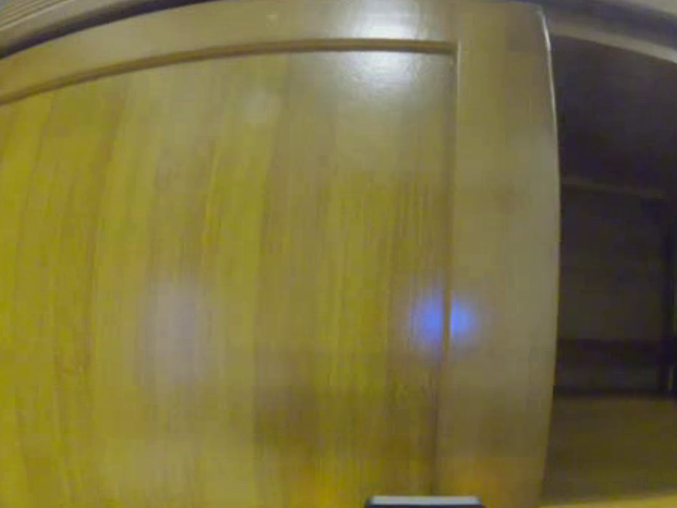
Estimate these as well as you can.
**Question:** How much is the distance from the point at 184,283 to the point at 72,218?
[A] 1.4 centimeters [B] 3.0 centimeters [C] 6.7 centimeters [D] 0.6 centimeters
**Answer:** C

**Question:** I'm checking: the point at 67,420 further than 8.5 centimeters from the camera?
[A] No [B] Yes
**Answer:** B

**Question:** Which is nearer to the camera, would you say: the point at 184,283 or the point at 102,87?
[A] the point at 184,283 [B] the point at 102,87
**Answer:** A

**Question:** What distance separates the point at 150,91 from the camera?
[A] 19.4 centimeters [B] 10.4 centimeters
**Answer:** A

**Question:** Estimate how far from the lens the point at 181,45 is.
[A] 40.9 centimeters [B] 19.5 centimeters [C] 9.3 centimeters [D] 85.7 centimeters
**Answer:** B

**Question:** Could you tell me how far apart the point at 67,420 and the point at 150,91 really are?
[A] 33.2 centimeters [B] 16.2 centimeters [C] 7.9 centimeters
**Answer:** B

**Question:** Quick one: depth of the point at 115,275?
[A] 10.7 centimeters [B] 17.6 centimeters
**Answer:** B

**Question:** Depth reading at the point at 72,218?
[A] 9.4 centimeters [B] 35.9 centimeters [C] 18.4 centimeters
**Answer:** C

